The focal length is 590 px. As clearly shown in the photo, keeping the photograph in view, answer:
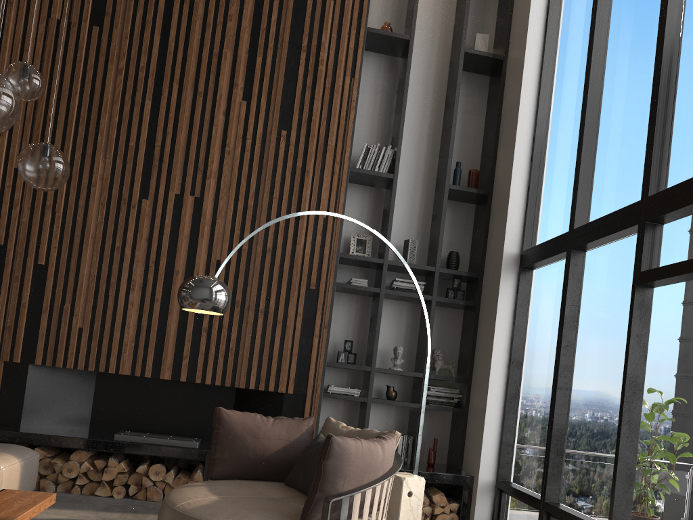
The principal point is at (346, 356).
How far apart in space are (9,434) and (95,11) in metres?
3.64

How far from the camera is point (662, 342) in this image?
21823mm

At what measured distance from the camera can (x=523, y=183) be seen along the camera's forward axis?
5.37m

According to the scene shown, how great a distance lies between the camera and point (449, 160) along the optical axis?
5.70 metres

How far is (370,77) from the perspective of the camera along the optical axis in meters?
5.95

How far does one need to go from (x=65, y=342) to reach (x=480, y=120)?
4.56 metres

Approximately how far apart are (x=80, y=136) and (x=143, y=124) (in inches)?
20.9

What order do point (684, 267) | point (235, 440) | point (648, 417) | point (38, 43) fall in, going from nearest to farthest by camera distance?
point (684, 267), point (235, 440), point (38, 43), point (648, 417)

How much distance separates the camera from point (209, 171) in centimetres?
517

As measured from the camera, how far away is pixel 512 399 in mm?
5271

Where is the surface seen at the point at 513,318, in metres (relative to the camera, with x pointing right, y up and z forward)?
(1.50, 0.34, 5.33)

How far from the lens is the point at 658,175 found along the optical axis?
3.64 m

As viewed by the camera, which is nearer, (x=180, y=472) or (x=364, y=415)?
(x=180, y=472)

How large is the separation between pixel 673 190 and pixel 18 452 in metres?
4.69

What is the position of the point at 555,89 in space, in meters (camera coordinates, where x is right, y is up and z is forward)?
(1.87, 2.39, 5.31)

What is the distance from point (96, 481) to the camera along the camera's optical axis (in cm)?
490

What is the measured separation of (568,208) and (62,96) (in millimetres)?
4321

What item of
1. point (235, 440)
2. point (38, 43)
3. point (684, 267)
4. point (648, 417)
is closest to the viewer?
point (684, 267)

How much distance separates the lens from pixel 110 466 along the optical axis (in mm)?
4861

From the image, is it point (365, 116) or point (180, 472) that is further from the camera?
point (365, 116)

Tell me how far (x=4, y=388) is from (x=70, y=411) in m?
0.56

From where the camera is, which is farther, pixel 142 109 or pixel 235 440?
pixel 142 109

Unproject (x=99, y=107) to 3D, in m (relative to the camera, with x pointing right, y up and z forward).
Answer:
(-2.12, 2.13, 5.07)
